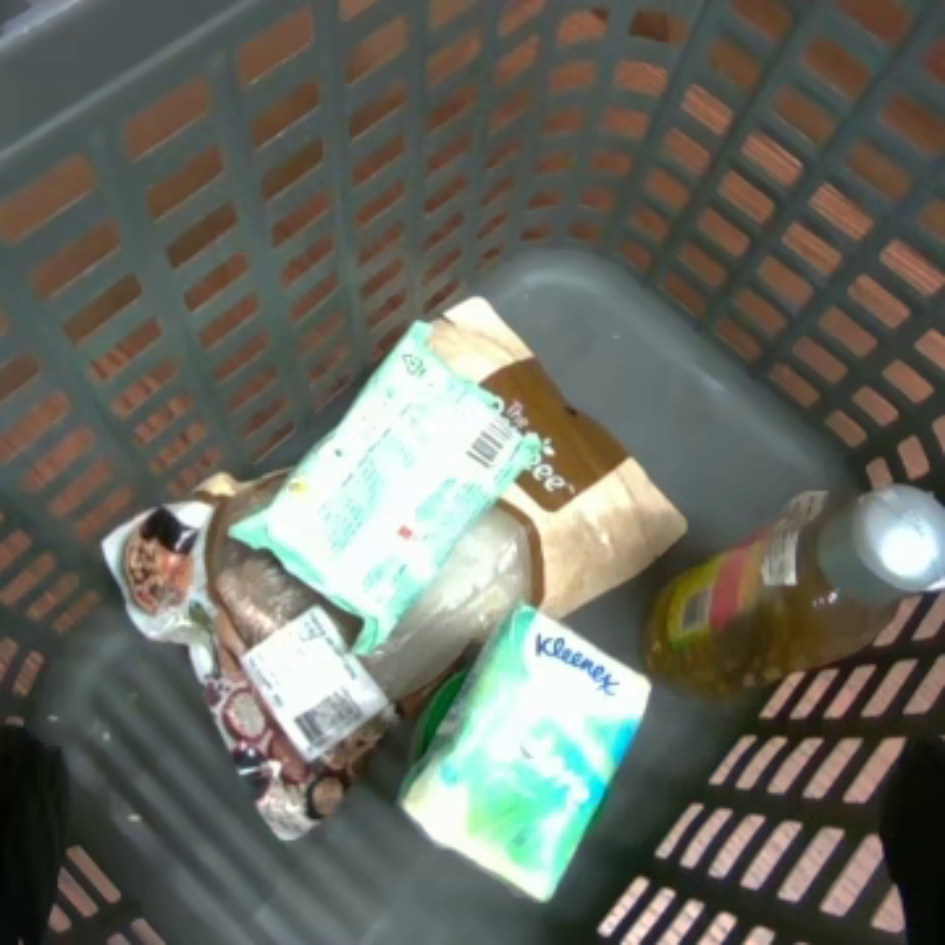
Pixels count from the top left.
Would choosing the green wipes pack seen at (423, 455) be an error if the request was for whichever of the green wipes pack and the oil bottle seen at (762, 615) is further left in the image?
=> no
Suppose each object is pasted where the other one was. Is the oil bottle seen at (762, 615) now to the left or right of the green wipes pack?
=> left
